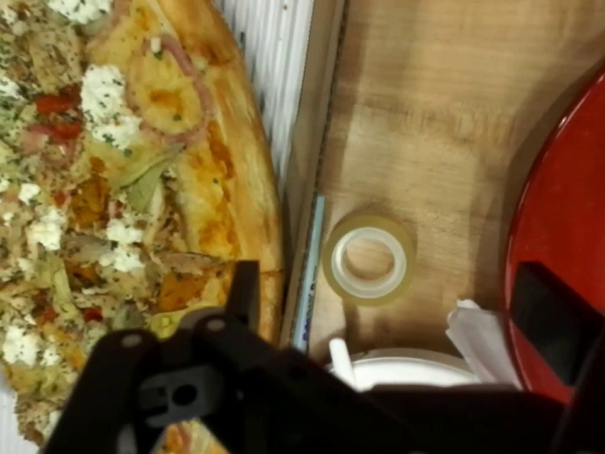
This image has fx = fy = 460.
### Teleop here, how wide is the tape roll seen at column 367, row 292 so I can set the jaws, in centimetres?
4.6 centimetres.

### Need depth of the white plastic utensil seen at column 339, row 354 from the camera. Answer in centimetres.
23.3 centimetres.

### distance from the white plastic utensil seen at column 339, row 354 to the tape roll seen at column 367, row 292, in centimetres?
3.4 centimetres.

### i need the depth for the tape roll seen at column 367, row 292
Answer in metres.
0.233 metres.

